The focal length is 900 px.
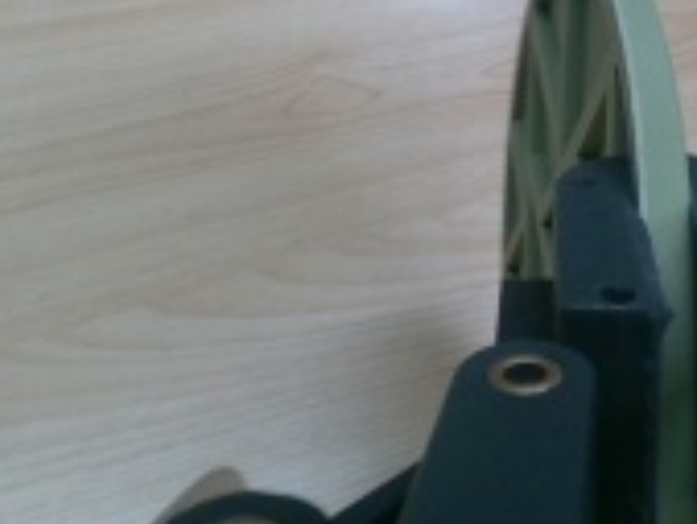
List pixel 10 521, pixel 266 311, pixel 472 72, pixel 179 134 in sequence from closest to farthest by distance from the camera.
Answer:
pixel 10 521 < pixel 266 311 < pixel 179 134 < pixel 472 72

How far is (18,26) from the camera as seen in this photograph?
29.1 centimetres

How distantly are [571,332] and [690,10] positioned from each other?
0.302 meters

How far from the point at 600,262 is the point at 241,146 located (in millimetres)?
207

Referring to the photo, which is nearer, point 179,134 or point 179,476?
point 179,476

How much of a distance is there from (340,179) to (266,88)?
4.0 cm

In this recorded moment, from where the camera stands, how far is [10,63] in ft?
0.931

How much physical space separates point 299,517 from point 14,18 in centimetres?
26.2

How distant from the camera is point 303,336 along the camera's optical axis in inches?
9.89

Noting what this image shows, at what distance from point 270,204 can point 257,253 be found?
17 millimetres

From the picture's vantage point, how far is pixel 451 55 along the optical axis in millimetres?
307

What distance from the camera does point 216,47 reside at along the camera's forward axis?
0.973ft

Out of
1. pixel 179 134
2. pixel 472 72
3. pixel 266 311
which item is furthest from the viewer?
pixel 472 72

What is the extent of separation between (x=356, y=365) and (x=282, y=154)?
7.1 cm

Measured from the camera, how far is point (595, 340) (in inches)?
3.00

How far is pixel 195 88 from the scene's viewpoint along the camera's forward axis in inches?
11.30

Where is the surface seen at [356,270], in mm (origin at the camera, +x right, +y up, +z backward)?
(3, -2, -263)

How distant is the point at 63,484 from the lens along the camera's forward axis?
0.229 metres

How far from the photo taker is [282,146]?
0.281m

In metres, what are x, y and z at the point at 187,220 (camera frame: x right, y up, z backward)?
(-0.043, 0.012, -0.265)

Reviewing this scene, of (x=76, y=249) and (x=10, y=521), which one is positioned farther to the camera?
(x=76, y=249)

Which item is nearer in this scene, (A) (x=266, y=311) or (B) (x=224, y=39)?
(A) (x=266, y=311)

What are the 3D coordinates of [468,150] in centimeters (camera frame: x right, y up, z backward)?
(3.9, 3.6, -28.8)
